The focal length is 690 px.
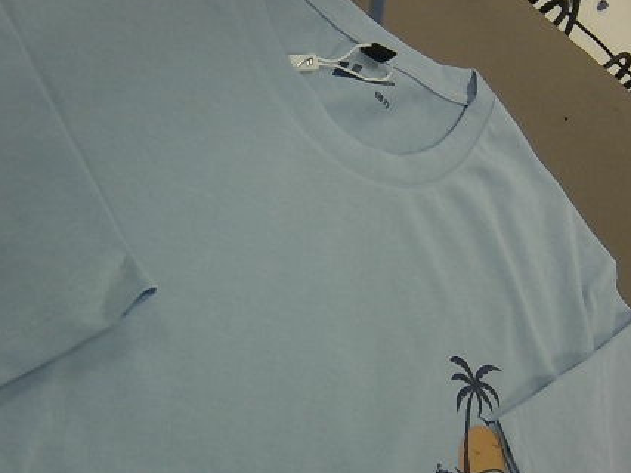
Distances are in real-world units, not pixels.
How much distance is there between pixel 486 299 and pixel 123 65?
0.761 feet

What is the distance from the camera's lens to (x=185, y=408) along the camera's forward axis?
9.80 inches

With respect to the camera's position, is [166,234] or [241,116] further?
[241,116]

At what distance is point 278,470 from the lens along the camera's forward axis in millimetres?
268

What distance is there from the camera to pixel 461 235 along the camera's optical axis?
1.289 feet

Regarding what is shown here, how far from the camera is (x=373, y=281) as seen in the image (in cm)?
33.5

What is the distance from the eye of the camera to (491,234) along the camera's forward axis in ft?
1.350

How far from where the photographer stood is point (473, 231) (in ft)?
1.316

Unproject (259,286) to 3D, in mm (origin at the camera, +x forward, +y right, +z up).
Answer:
(288, -24, -21)

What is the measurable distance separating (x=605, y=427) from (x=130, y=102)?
0.340 metres

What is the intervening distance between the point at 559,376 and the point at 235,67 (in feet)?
0.863

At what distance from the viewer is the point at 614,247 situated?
51.2 centimetres

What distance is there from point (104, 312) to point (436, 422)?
0.179m

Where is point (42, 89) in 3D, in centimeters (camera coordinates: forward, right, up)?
(24.8, -10.0, 5.4)

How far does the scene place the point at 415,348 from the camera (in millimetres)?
342

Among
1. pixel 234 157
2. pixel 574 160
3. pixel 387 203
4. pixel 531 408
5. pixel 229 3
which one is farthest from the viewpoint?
pixel 574 160

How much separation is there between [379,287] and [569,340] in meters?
0.166

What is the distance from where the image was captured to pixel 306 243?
1.026ft

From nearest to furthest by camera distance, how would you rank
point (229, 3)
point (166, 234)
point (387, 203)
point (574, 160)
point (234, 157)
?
1. point (166, 234)
2. point (234, 157)
3. point (229, 3)
4. point (387, 203)
5. point (574, 160)

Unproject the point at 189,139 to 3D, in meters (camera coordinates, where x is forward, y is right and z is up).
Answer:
(0.286, -0.052, 0.040)

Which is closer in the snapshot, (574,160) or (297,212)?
(297,212)

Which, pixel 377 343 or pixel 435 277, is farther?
pixel 435 277

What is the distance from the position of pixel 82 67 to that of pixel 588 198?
374mm
